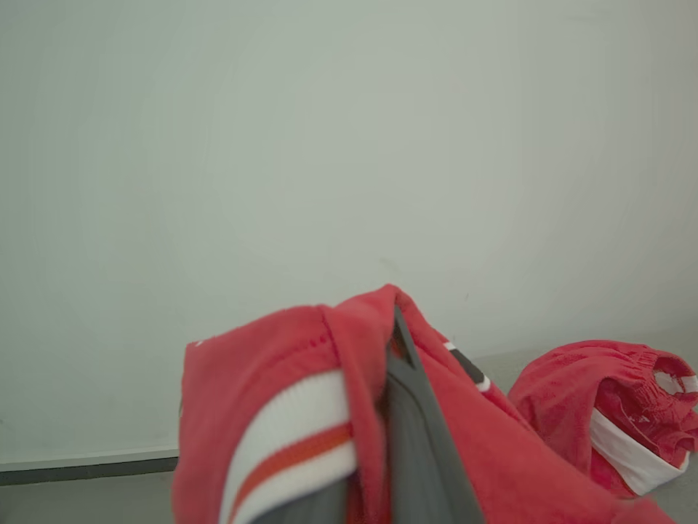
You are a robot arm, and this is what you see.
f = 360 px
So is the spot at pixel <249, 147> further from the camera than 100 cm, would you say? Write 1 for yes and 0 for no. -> 0
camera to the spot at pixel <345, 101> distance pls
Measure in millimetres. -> About 647 mm from the camera.
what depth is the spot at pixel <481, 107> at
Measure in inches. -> Somewhere near 25.3 in.
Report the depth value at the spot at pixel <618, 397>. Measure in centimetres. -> Around 25.3 cm.
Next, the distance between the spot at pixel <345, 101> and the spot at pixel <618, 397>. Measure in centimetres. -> approx 59.1 cm
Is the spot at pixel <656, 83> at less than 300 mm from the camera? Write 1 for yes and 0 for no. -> 0
